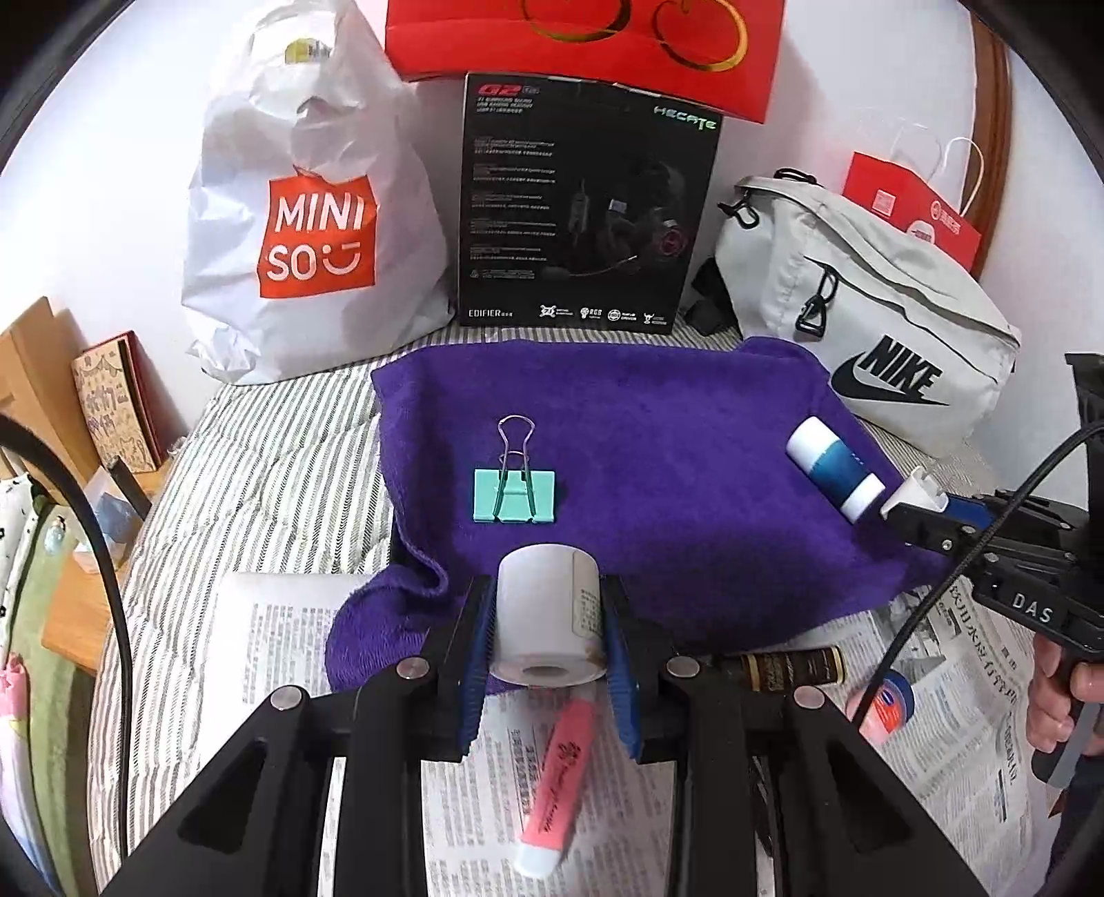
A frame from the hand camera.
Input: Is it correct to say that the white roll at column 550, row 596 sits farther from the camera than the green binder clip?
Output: no
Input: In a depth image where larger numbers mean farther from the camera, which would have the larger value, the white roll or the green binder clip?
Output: the green binder clip
